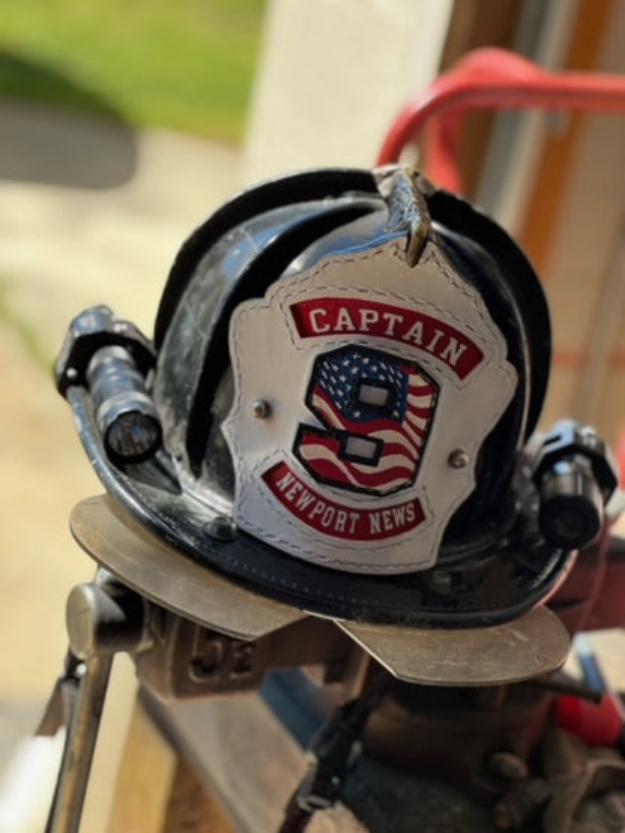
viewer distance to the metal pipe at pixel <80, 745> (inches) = 42.4
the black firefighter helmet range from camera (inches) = 39.4
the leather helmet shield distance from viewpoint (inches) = 39.4
